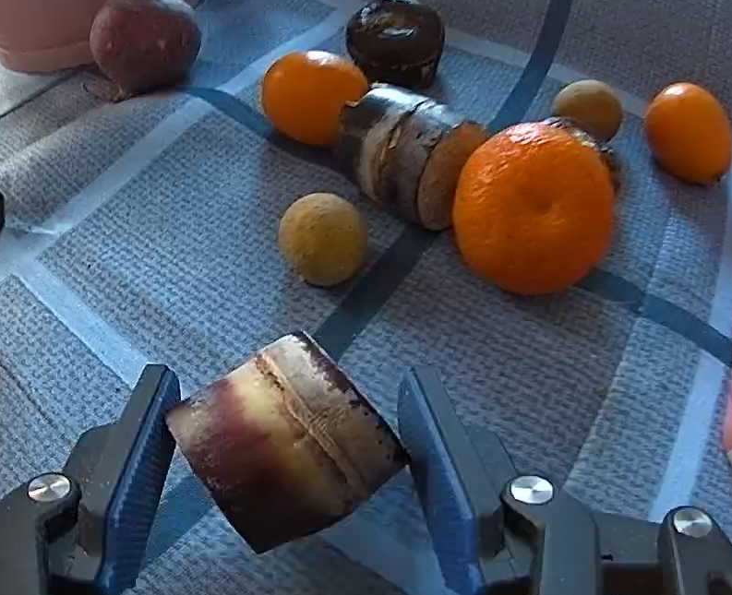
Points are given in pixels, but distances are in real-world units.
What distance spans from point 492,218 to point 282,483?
9.0cm

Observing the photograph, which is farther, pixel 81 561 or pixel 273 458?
pixel 273 458

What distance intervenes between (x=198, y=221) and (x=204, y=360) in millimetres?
55

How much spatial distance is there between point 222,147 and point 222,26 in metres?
0.114

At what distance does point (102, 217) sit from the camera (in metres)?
0.183

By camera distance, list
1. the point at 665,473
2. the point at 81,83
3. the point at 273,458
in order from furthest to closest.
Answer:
1. the point at 81,83
2. the point at 665,473
3. the point at 273,458

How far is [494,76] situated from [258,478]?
0.211 meters

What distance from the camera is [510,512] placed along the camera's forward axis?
3.13 inches

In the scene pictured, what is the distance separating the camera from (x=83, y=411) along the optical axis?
0.138 meters

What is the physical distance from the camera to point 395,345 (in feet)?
0.514

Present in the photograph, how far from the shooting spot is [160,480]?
0.099 m

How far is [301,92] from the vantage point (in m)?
0.189

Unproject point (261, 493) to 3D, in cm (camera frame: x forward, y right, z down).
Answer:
(9.2, -1.7, 3.4)

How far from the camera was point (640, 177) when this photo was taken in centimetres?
20.1

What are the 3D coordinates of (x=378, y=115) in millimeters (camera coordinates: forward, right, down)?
(168, 5, -55)

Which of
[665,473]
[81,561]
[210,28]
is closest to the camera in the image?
[81,561]

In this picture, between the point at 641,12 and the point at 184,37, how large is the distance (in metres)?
0.216

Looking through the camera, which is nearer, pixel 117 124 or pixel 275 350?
pixel 275 350

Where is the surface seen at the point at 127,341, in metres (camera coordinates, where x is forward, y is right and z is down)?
(0.155, -0.069, 0.014)

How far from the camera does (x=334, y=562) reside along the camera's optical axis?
120 millimetres

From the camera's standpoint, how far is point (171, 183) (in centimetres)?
19.5

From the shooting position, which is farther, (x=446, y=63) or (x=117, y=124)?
(x=446, y=63)

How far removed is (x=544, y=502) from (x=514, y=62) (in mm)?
216
